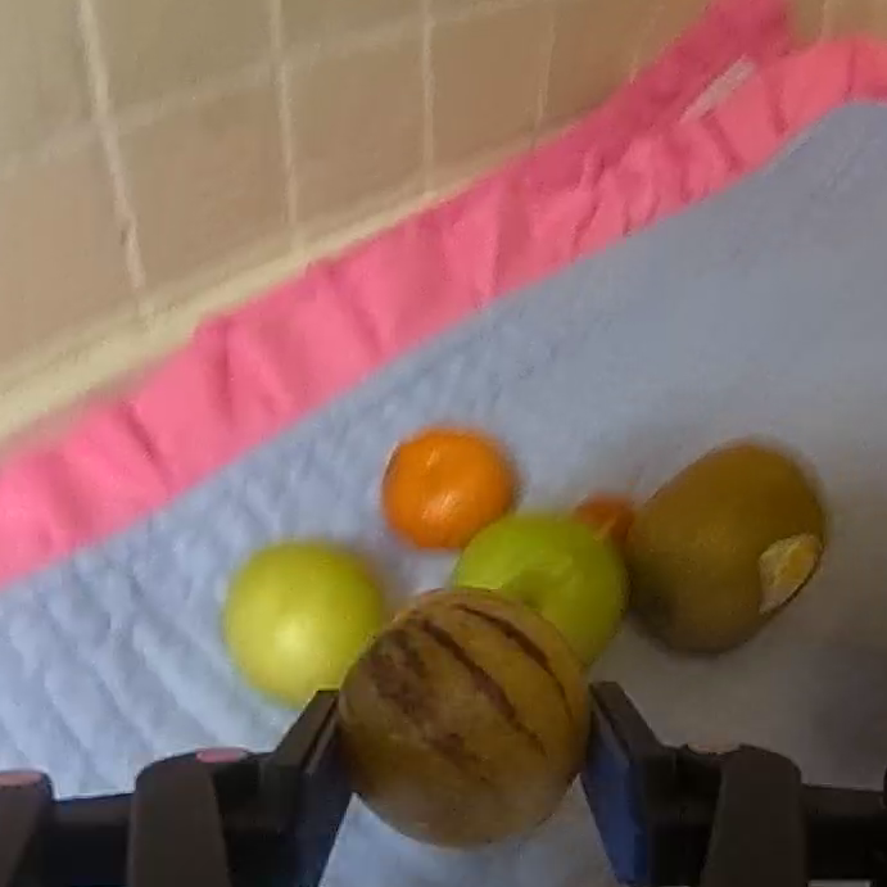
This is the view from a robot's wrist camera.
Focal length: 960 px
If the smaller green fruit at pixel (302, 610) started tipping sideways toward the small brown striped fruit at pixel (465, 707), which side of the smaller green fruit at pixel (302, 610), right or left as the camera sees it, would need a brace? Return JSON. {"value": "right"}
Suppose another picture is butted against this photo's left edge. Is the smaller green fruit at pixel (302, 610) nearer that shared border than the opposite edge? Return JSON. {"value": "yes"}
